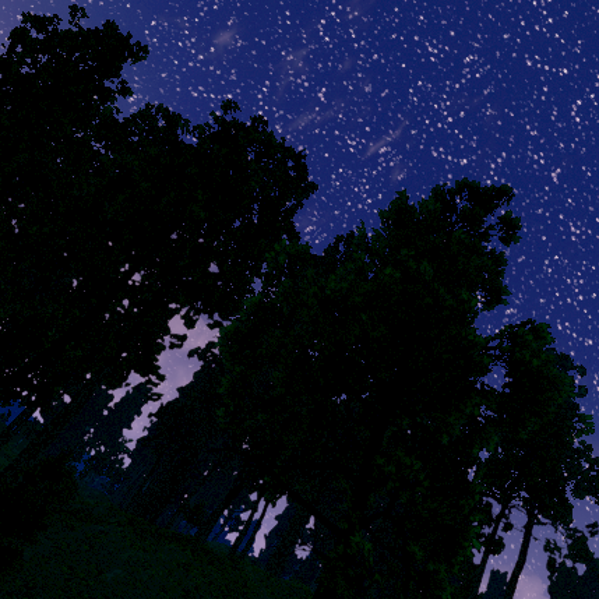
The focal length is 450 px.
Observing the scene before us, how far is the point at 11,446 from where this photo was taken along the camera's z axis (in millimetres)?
80142

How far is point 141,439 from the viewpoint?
6399 centimetres

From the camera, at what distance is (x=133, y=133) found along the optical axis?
4837 centimetres

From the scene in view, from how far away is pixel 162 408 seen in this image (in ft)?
229

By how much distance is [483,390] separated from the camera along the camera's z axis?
9843 millimetres

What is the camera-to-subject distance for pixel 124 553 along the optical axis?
2398 cm

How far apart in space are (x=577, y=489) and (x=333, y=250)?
55.4 metres

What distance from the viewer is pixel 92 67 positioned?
3295 centimetres

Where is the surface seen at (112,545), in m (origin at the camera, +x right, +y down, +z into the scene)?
(-9.52, 12.85, 24.18)

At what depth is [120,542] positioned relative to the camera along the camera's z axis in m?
24.7

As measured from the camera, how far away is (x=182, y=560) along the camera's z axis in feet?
84.1

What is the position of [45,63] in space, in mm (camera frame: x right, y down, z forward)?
(-14596, -13753, 28418)

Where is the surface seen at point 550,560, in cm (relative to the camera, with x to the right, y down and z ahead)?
(3815, 3953, 6256)
